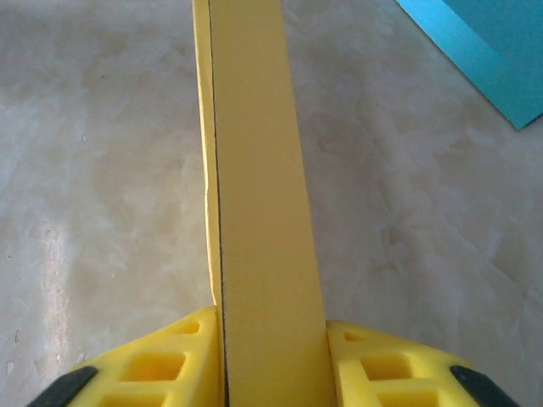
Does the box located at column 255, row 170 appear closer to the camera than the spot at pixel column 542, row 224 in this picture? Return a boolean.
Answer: true
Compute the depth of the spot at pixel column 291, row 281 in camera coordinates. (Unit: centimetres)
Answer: The camera is 8.3 centimetres from the spot at pixel column 291, row 281.
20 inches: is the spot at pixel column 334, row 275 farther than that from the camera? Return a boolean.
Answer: false
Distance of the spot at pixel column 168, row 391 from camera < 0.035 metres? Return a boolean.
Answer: false
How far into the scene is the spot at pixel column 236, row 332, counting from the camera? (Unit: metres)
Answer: Approximately 0.076 metres.
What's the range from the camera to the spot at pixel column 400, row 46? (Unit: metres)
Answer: 0.303 metres, roughly.
